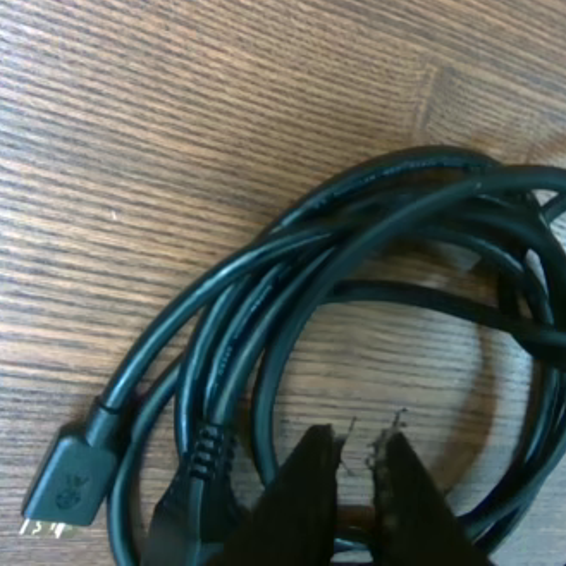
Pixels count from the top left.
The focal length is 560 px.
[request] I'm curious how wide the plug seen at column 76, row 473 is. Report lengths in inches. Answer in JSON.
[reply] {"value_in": 0.6}
